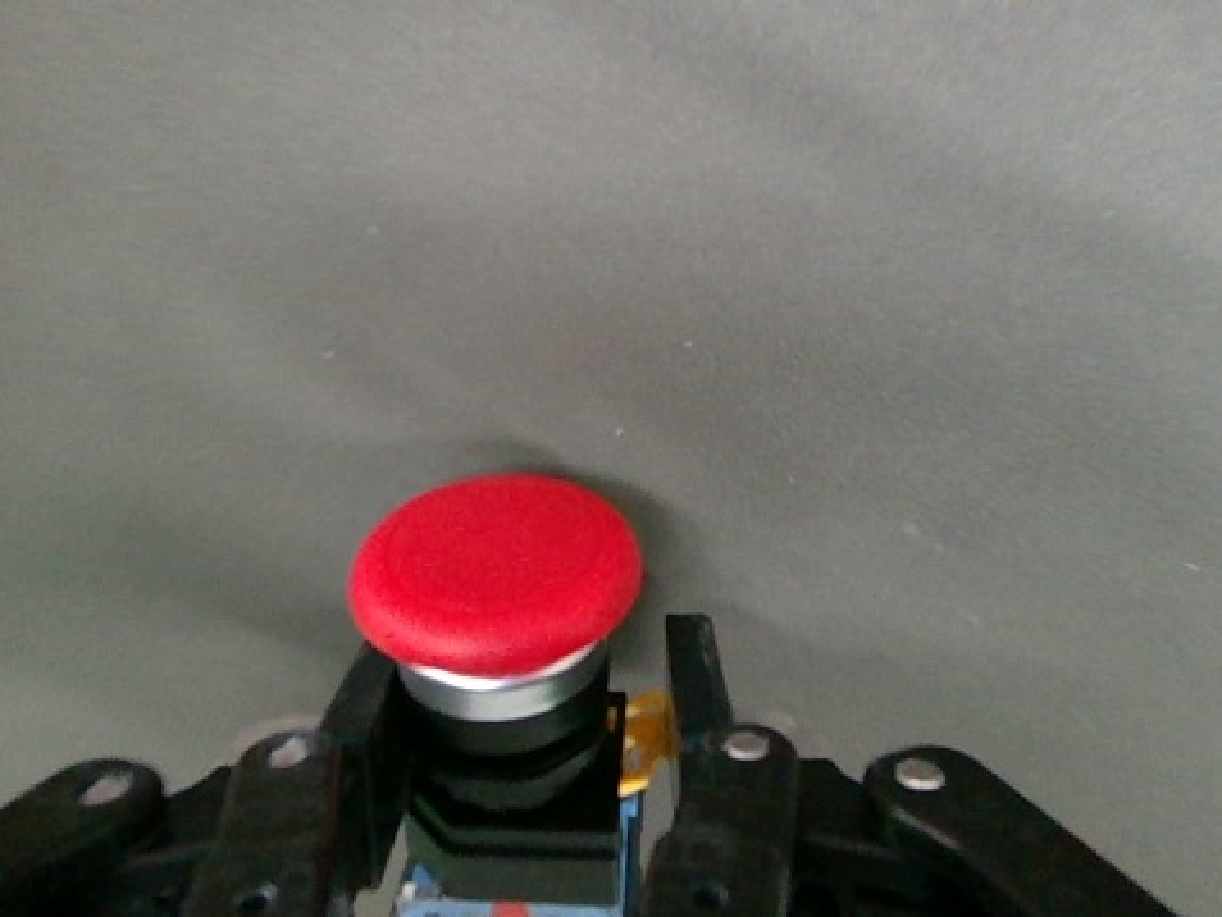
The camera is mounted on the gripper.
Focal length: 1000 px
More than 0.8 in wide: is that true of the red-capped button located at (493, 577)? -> yep
